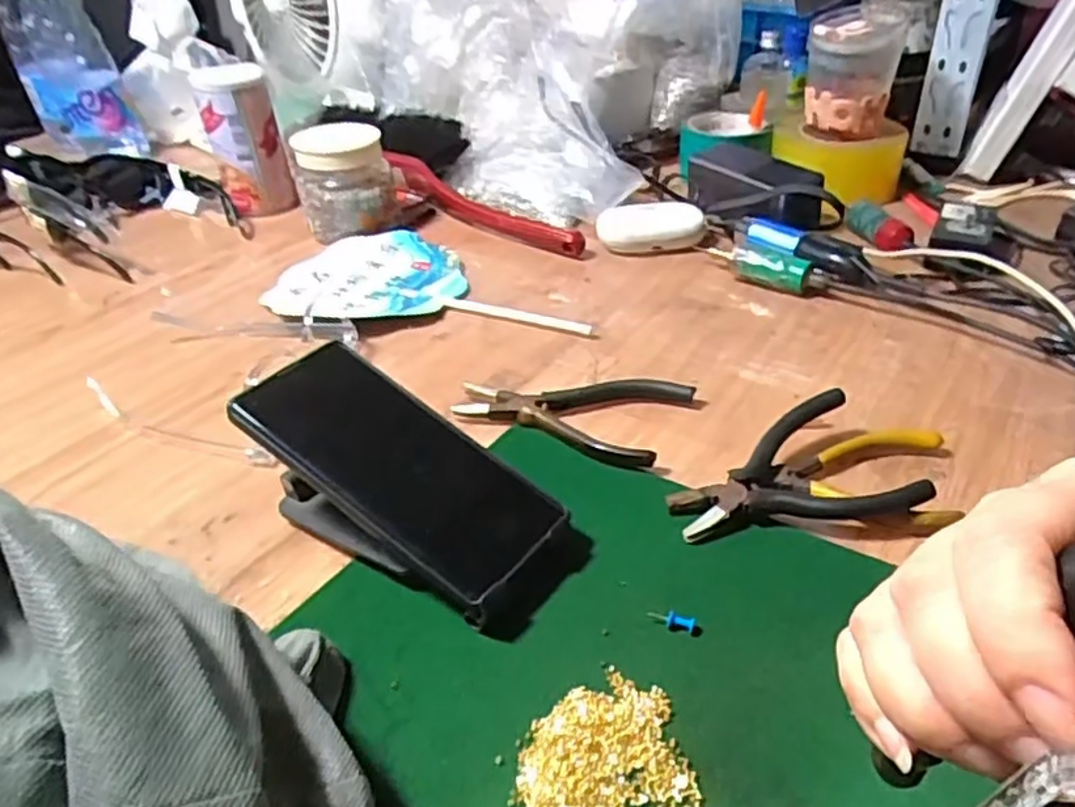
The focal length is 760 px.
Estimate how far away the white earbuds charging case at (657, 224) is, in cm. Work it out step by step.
Edges: (595, 232), (707, 224)
Physical size across the line of sight ≈ 10.0 cm
Size in the image = √((707 - 595)² + (232 - 224)²) = 112 px
Depth = focal length · physical size / size in the image = 760 · 10.0 / 112 = 67.9 cm
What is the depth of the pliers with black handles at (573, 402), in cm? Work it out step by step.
Edges: (452, 406), (690, 406)
Physical size across the line of sight ≈ 15.5 cm
Size in the image = 690 - 452 = 238 px
Depth = focal length · physical size / size in the image = 760 · 15.5 / 238 = 49.5 cm
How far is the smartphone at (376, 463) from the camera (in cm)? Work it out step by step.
Edges: (269, 375), (521, 569)
Physical size across the line of sight ≈ 15.8 cm
Size in the image = √((521 - 269)² + (569 - 375)²) = 318 px
Depth = focal length · physical size / size in the image = 760 · 15.8 / 318 = 37.8 cm
